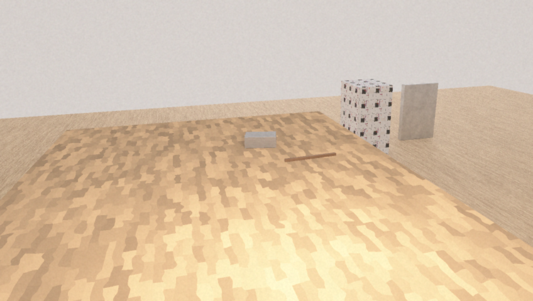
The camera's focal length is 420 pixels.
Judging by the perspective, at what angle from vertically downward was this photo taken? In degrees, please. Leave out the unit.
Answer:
72
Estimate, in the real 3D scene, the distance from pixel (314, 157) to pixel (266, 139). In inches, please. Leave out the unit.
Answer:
6.2
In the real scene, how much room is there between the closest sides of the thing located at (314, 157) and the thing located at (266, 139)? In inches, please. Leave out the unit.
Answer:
4.5
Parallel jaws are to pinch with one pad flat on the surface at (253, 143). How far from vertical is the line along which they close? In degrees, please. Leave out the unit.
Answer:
90
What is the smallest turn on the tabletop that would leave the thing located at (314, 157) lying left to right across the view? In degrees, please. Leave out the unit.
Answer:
17
